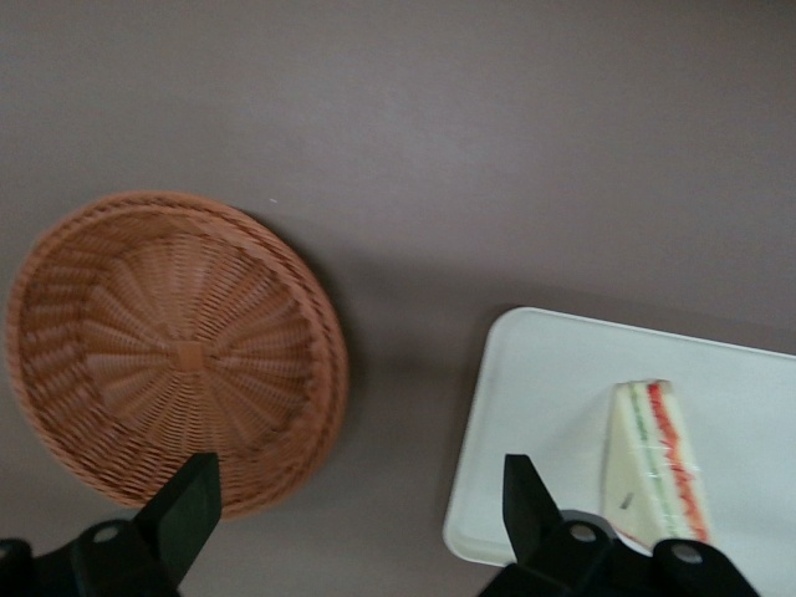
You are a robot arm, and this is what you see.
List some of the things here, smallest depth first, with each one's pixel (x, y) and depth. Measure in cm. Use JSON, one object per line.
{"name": "brown wicker basket", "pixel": [147, 331], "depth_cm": 44.0}
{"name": "white tray", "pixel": [546, 379], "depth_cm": 44.4}

